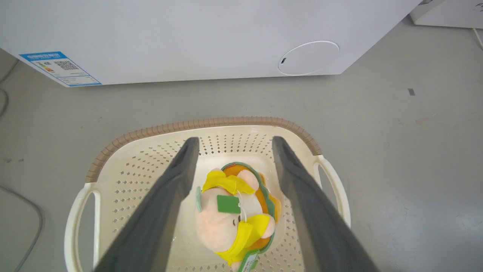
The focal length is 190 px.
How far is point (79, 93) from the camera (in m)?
0.406
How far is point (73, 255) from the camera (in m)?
0.182
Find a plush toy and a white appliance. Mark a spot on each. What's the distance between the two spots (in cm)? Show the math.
Plush toy: at (235, 223), depth: about 21.9 cm
White appliance: at (93, 42), depth: about 26.7 cm
Difference across the image: about 32.0 cm
Depth difference = 26.7 - 21.9 = 4.8 cm
Straight-line distance = sqrt(difference across the image^2 + depth difference^2) = sqrt(32.0^2 + 4.8^2) = 32.4 cm
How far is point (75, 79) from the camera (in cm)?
35.2
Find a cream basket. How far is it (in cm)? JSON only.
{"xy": [129, 164], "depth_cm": 27.9}
